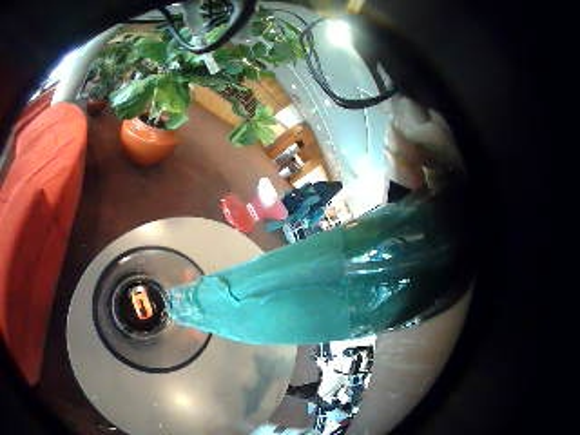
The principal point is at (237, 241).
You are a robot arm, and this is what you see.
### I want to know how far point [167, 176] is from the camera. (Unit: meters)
Point [167, 176] has a depth from the camera of 1.429m.

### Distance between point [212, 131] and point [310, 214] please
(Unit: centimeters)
From point [212, 131] to point [310, 214] it is 334.0cm.

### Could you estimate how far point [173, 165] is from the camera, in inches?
The camera sees point [173, 165] at a depth of 61.4in.

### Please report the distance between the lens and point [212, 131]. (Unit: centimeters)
Along the camera's viewing axis, point [212, 131] is 306.6cm out.

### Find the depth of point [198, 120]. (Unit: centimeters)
The distance between the lens and point [198, 120] is 286.2cm.

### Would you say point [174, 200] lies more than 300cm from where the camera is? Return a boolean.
False

